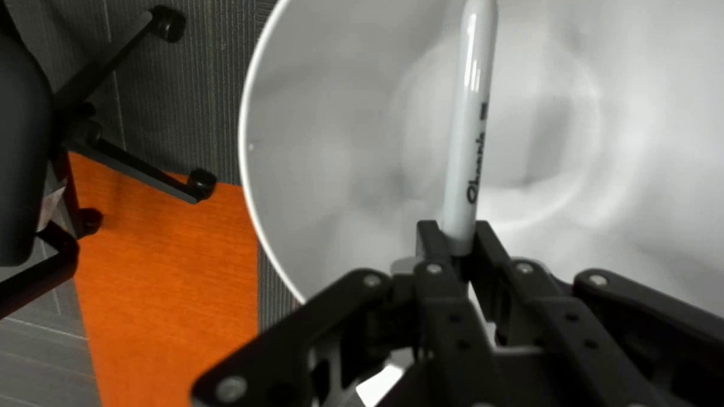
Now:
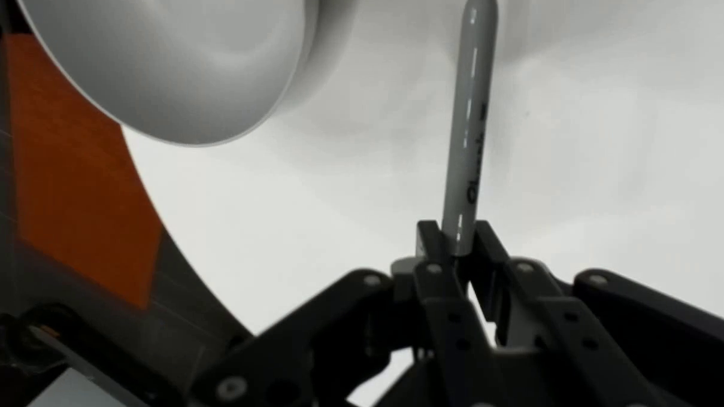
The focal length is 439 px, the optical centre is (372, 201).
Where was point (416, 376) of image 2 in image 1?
on the gripper
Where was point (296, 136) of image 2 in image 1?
hidden
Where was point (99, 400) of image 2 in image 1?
out of view
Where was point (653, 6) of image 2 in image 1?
out of view
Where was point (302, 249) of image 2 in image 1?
out of view
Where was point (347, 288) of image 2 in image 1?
on the gripper
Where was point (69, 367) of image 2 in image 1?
out of view
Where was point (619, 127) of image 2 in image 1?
out of view
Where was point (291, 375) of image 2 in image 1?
on the gripper
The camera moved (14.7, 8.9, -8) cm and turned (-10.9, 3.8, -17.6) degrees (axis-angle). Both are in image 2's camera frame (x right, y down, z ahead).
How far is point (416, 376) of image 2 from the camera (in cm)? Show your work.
In image 1: it moves with the camera, so can't triangulate
Estimated depth ≈ 8.9 cm
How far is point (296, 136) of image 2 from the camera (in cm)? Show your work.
In image 1: hidden, so can't triangulate
Estimated depth ≈ 31.7 cm
